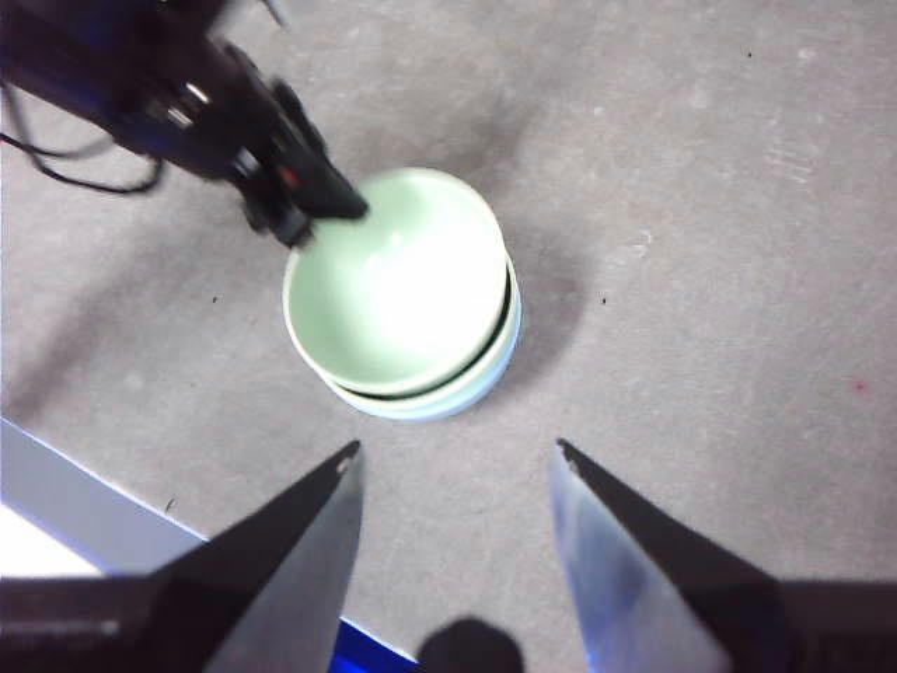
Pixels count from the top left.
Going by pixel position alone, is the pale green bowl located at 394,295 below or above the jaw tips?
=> above
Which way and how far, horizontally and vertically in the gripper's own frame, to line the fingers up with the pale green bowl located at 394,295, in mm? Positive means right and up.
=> (-39, -45)
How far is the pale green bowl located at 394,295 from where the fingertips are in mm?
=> 261
